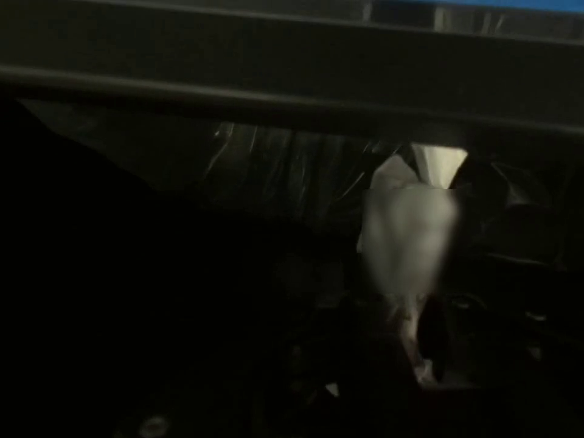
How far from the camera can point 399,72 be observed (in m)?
0.093

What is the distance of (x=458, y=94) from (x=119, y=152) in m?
0.224

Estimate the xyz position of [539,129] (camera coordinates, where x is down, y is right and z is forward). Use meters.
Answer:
(-0.018, 0.050, 0.090)

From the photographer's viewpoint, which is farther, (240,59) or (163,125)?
(163,125)

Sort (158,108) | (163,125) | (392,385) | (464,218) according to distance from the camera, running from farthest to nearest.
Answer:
(464,218) > (163,125) > (158,108) > (392,385)

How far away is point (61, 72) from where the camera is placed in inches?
4.08

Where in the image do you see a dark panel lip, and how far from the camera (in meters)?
(277, 66), 0.097 meters

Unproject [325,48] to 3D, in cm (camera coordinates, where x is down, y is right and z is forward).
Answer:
(-3.7, 0.7, 9.6)

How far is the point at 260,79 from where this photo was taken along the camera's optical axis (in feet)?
0.319

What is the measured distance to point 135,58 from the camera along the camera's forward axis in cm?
10.1

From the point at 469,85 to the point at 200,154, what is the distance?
0.294 metres

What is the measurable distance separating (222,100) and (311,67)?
2.1 centimetres

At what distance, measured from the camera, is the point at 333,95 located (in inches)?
3.74

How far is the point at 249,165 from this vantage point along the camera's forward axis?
449mm

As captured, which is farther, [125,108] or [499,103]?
[125,108]

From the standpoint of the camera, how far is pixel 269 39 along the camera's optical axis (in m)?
0.097

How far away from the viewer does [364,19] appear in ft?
0.313
